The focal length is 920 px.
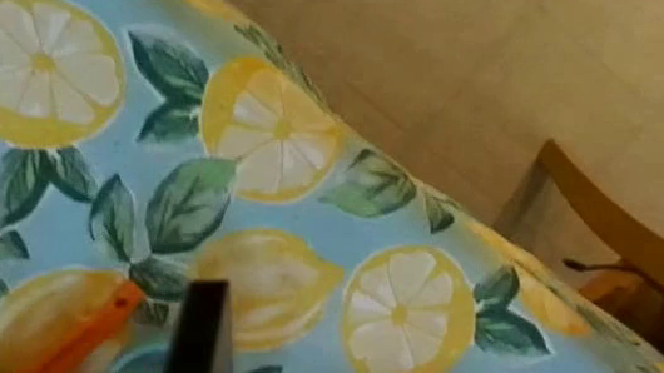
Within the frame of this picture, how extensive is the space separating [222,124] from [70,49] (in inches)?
3.14

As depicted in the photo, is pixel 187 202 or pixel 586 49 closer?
pixel 187 202

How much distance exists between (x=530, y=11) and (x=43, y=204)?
86.6 centimetres

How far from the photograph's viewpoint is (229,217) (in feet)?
1.515

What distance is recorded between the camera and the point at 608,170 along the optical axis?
4.137 ft

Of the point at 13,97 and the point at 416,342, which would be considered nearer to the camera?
the point at 13,97

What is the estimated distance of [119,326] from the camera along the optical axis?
1.518 feet

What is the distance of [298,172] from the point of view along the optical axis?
1.509 ft

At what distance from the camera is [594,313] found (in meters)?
0.529

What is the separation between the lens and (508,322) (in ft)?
1.614

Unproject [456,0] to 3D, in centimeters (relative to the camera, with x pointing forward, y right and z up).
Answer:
(117.4, 15.7, 23.6)

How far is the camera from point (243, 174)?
0.457 metres

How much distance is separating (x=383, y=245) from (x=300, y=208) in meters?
0.048

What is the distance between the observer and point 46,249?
1.500 ft

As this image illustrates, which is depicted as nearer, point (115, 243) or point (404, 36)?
point (115, 243)

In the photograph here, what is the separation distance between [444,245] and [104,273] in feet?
0.573

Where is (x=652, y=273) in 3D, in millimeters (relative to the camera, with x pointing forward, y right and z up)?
(837, 289, -79)

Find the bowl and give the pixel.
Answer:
(143,361)
